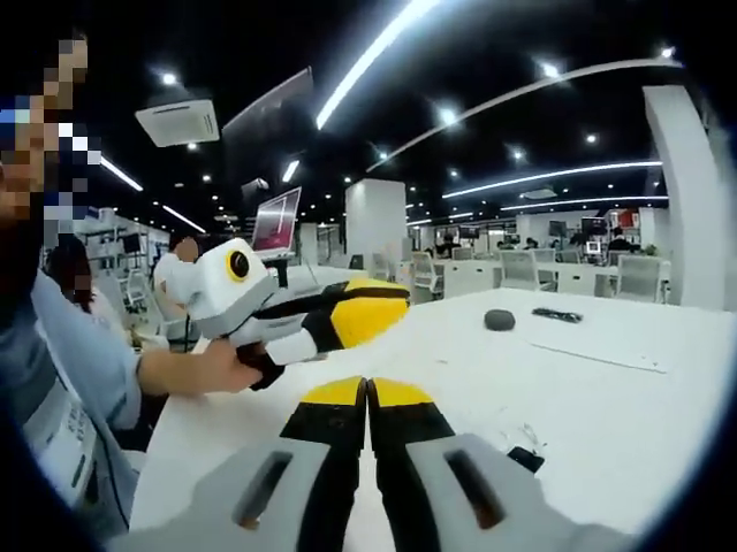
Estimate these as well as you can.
What's the camera's distance to the flat black strip at <559, 313>? No need to be exact.
approx. 0.49 meters
Can you estimate how far the flat black strip at <559, 313> is from the point at <223, 275>? No need to be exact.
approx. 0.71 meters
For this image, determine the depth of the point at <409, 283>. No need to be exact.
approx. 3.69 meters
What is the distance between the point at <502, 427> and the point at <460, 193>, measured point to point? No need to be exact.
approx. 5.48 meters
Which is the more faraway one, the point at <243, 135> or the point at <516, 271>?
the point at <516, 271>
